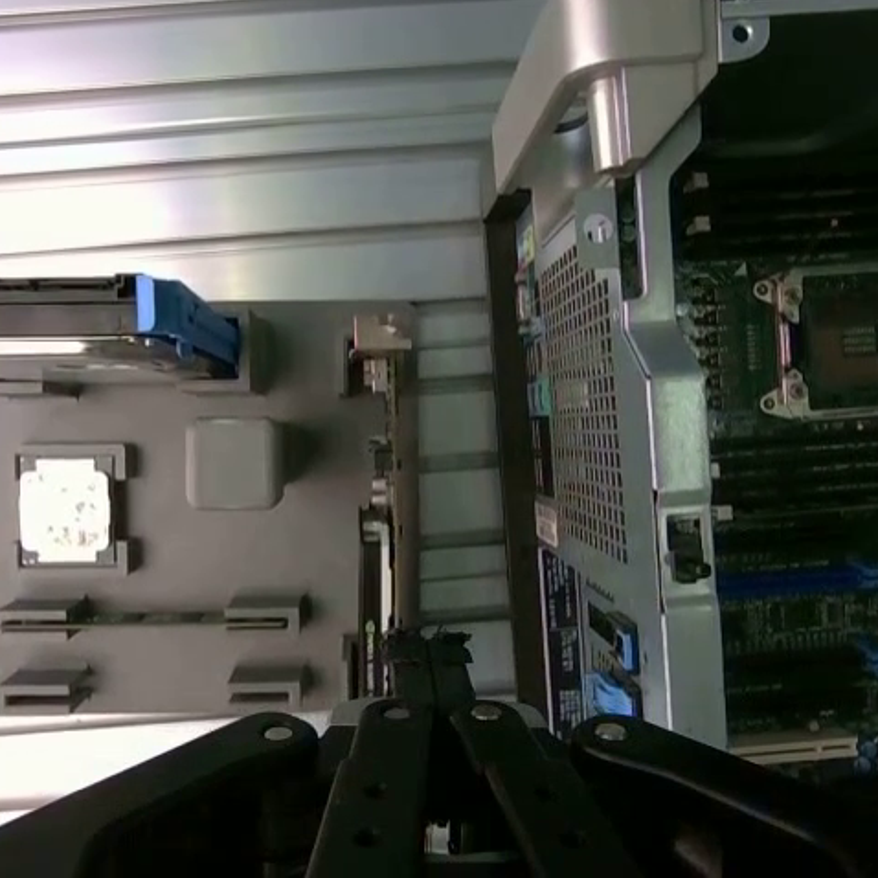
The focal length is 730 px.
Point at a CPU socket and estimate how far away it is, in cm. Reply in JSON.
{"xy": [858, 327], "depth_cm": 35.2}
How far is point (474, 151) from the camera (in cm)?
36.6
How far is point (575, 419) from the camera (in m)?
0.28
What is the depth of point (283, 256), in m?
0.37
